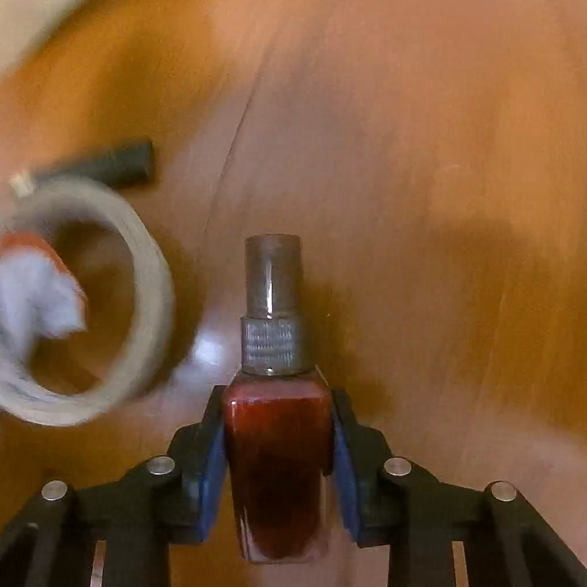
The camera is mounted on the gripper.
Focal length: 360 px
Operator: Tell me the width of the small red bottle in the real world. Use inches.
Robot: 1.2 in wide.
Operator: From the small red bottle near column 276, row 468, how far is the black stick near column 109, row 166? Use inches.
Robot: 5.0 in
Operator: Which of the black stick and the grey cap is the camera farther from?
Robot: The black stick is the more distant one.
